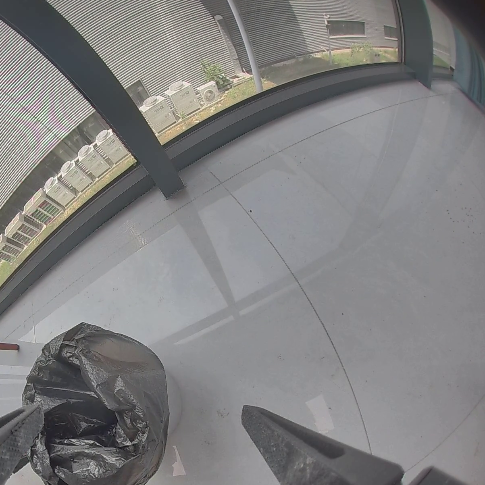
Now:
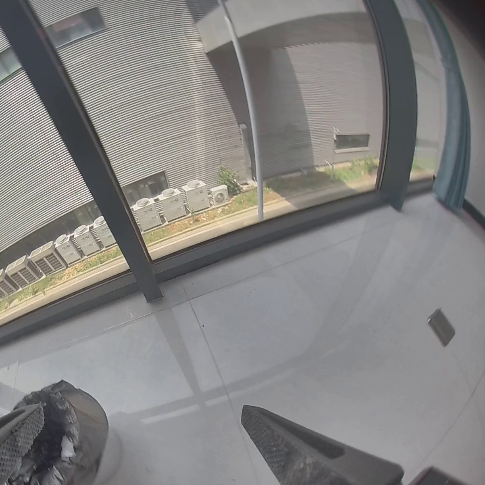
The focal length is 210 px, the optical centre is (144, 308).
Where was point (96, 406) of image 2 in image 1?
[135, 348]
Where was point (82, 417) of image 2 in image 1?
[117, 368]
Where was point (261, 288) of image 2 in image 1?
[309, 156]
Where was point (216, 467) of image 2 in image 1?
[304, 393]
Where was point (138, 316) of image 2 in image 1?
[156, 220]
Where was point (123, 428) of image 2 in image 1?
[174, 364]
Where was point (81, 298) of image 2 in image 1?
[81, 219]
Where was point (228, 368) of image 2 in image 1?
[297, 260]
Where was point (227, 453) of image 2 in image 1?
[316, 373]
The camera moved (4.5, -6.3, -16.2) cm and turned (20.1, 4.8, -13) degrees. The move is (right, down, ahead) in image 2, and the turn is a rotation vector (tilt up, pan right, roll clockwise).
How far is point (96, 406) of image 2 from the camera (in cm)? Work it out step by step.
In image 1: (135, 348)
Lens distortion: too large to triangulate
Depth ~ 43.7 cm
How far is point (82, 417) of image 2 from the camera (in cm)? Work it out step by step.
In image 1: (117, 368)
Lens distortion: too large to triangulate
Depth ~ 37.0 cm
